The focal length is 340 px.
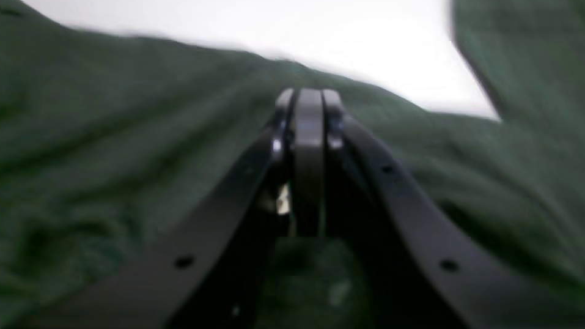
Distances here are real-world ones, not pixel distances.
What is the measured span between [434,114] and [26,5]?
255 millimetres

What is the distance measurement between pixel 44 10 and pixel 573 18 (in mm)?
298

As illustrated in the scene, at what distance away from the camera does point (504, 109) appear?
0.488 ft

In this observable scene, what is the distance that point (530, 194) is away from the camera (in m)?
0.144

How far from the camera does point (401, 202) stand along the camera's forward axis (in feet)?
0.229

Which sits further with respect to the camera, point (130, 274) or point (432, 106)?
point (432, 106)

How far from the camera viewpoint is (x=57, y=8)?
0.698 feet

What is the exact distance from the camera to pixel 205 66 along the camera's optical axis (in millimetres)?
183

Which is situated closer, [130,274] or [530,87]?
[130,274]

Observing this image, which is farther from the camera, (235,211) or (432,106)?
(432,106)

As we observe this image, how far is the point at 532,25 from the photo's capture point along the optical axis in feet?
0.478

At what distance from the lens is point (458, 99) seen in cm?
15.4

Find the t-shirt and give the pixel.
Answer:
(76, 168)

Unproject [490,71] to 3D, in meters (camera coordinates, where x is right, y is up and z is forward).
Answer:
(0.094, 0.044, 0.149)

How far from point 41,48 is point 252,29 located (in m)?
0.135

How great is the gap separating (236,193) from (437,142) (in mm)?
113

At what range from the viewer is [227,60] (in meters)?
0.180

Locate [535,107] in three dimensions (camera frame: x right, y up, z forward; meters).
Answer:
(0.112, 0.026, 0.144)

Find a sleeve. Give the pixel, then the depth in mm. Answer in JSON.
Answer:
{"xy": [577, 33], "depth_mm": 141}
